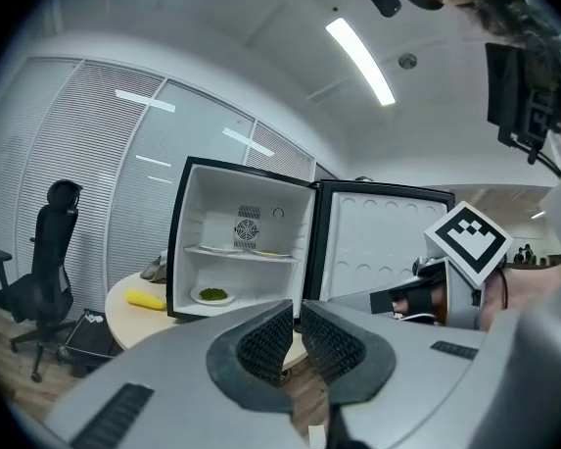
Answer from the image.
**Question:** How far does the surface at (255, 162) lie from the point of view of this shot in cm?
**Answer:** ~170.4 cm

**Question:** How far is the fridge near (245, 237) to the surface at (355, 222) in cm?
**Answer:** ~42.3 cm

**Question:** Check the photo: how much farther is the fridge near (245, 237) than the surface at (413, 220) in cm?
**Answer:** ~29.2 cm

